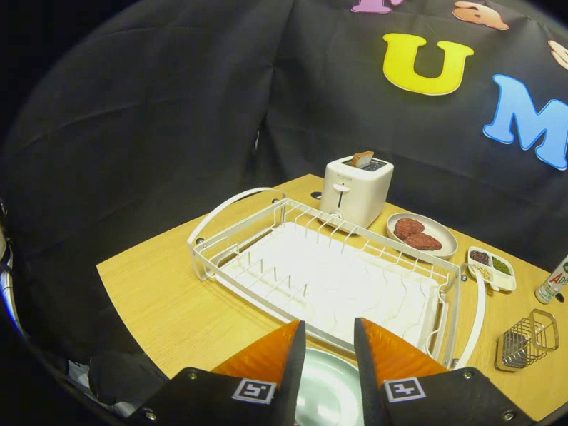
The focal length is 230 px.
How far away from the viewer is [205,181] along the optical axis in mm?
915

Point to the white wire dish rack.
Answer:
[327,279]

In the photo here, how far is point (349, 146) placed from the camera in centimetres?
85.6

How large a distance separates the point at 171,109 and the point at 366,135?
72.6 cm

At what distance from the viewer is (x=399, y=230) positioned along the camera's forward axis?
0.56 metres

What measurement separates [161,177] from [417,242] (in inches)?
33.63

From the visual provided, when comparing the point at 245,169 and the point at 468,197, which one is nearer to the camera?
the point at 468,197

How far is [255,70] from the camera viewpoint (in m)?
0.81

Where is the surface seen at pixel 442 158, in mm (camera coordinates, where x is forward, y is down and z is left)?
(660, -234, -537)

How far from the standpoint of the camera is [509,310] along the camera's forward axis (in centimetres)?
27.8

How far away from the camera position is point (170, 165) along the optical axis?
0.78m

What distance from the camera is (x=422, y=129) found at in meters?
0.67

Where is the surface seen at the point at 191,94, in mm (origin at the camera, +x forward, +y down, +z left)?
(699, -489, 361)

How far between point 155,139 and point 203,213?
1.368ft

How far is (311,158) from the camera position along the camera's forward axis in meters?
0.96

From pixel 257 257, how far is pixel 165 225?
1.925 feet

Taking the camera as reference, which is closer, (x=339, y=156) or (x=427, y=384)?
(x=427, y=384)

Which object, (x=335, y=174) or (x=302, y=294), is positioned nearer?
(x=302, y=294)

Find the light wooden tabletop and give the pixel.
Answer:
(170,307)
